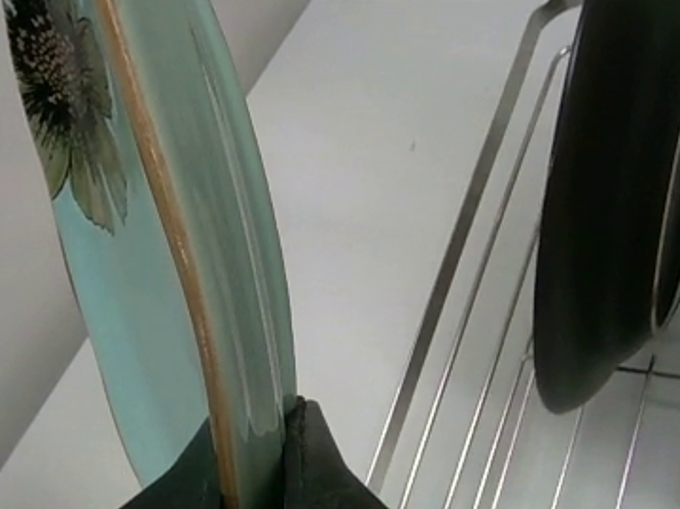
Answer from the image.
Point (357, 201) appears at a camera distance of 59.7 centimetres.
The camera's distance to point (364, 12) comes out to 73.3 centimetres.
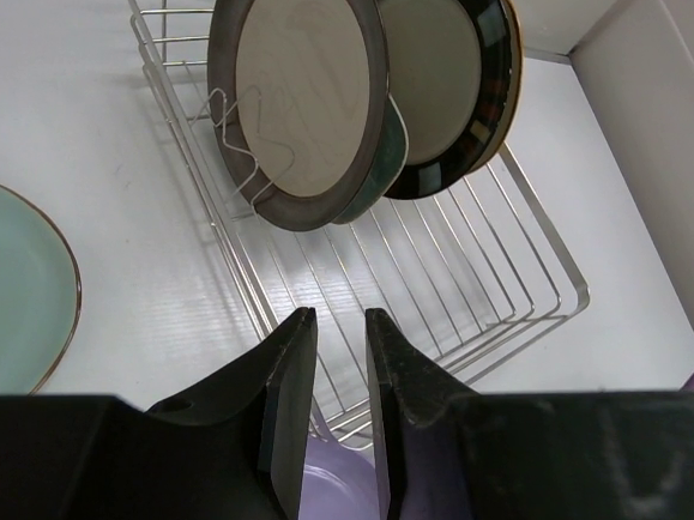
Point (263, 235) appears at a camera distance of 44.4 centimetres.
The camera's distance to point (548, 195) comes out to 65.4 centimetres.
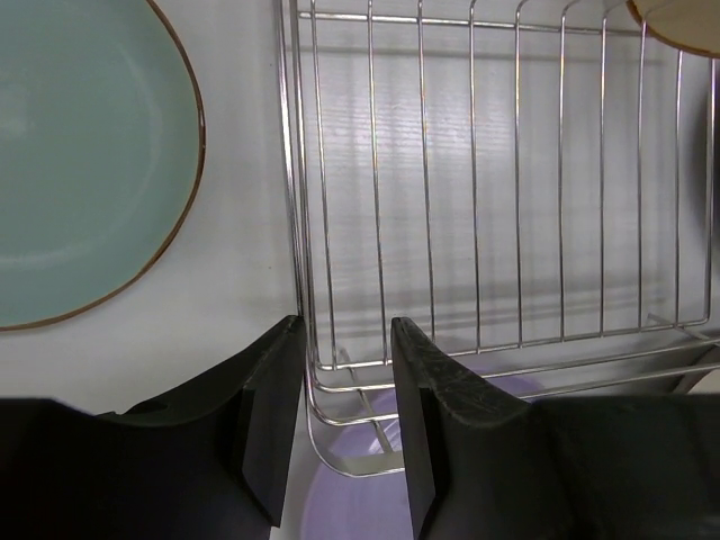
Point (316, 161) appears at a camera distance of 25.7 centimetres.
The camera's distance to point (449, 190) comes out to 27.7 centimetres.
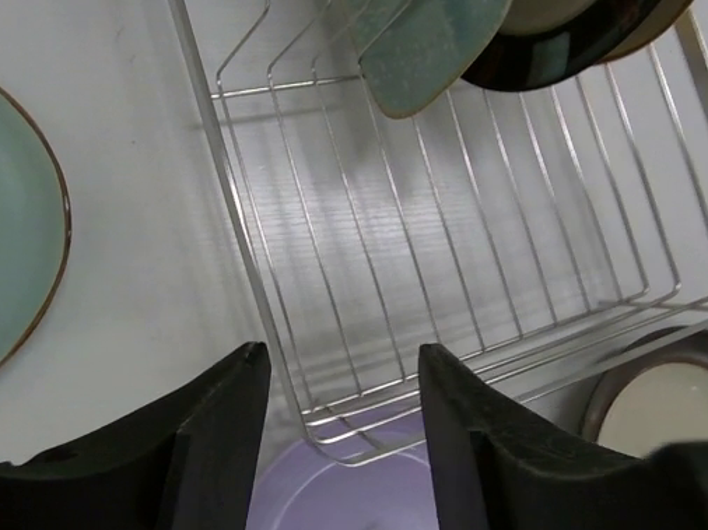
Point (577, 462) appears at a camera distance of 6.7 centimetres.
The camera's distance to point (458, 276) comes out to 37.6 centimetres.
